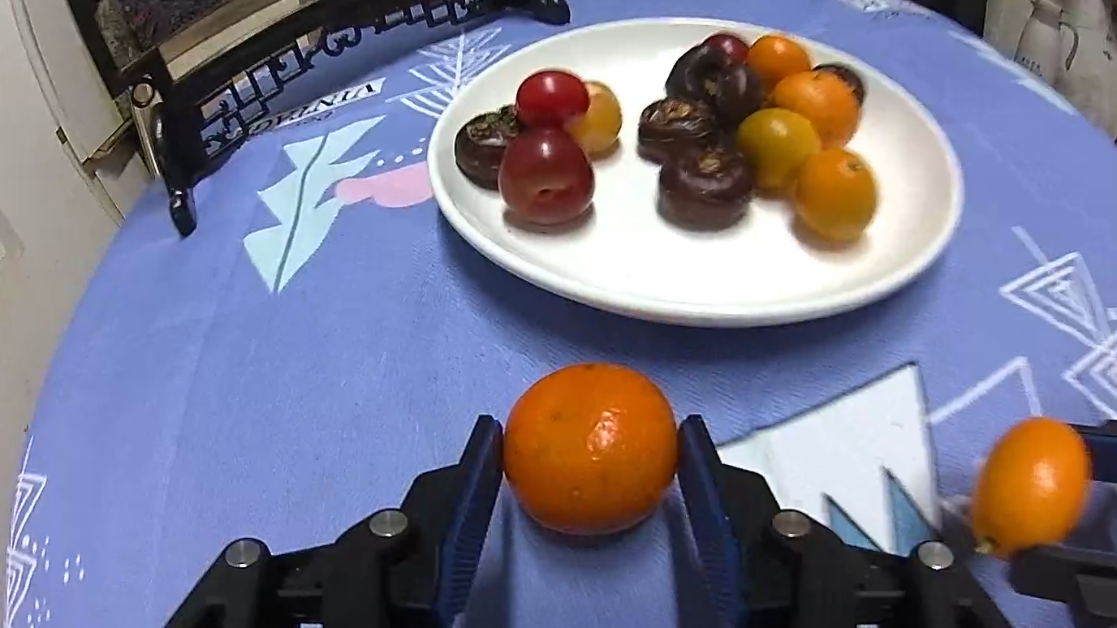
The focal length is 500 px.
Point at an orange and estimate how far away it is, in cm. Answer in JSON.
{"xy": [593, 433], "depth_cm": 10.9}
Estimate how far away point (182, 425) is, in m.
0.173
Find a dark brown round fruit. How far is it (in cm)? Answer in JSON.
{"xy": [480, 144], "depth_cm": 20.9}
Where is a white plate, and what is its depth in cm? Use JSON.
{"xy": [624, 261], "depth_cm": 19.4}
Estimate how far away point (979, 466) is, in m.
0.127
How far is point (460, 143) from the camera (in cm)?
21.3
